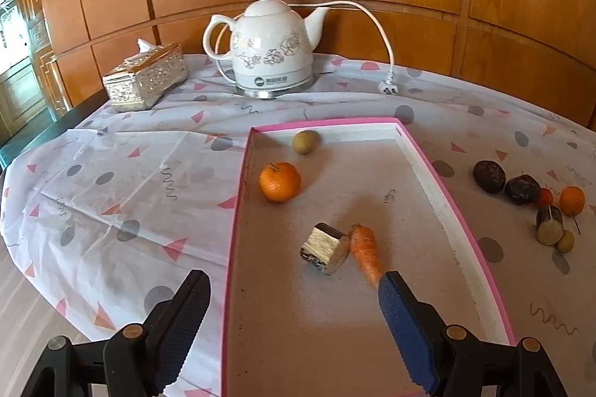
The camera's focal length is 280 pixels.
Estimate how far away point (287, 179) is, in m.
0.260
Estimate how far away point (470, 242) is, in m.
0.194
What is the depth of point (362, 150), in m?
0.335
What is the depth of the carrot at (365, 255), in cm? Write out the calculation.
Actual size: about 5.1 cm
Endpoints: (358, 224), (373, 287)
Apparent size = sqrt((373 - 358)^2 + (287 - 224)^2) = 65 px
Depth = focal length * actual size / apparent size = 280 * 5.1 / 65 = 22.0 cm
